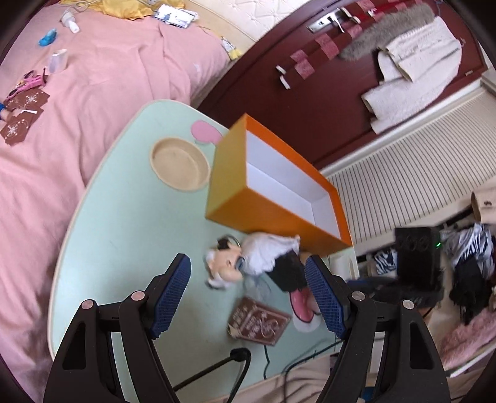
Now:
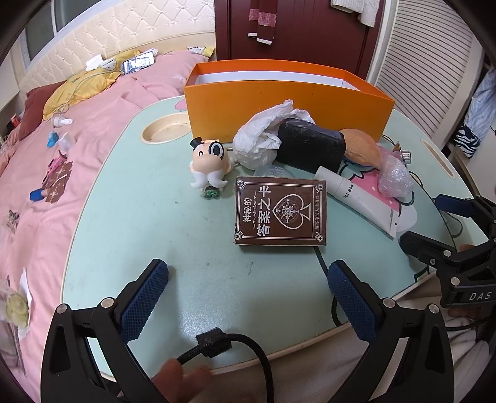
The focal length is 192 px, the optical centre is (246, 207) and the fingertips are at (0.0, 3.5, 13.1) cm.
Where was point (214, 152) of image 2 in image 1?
[239, 268]
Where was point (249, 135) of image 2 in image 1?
[262, 258]
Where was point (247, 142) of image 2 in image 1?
[259, 262]
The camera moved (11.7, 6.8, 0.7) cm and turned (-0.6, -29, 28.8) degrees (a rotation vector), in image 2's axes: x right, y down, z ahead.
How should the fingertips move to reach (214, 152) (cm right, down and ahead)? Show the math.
In image 1: (239, 268)
Lens distortion: small
With the camera's turn undone = (239, 268) rotated by (0.6, 29, -28.8) degrees = (376, 244)
Disparity in x = 376 - 214 = 162 px
Pixels from centre = 376 - 246 = 130 px
Depth = (focal length · move right - pixels from centre · move ahead) / disparity = (192 · 11.7 - 130 · 0.7) / 162 = (2246.4 - 91) / 162 = 2155.4 / 162 = 13.3 cm
Right of the camera ≈ -2.3 cm
Down from the camera ≈ -4.0 cm
From the fingertips = (right, down, depth) - fingertips = (-2.3, -4.0, 13.3) - (0.0, 3.5, 13.1) = (-2.3, -7.5, 0.2) cm
Would the fingertips close on that exact spot? no
